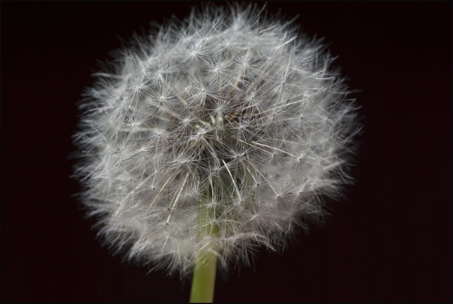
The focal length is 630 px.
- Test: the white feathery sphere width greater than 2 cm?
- Yes
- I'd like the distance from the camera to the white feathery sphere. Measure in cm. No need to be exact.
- 9 cm
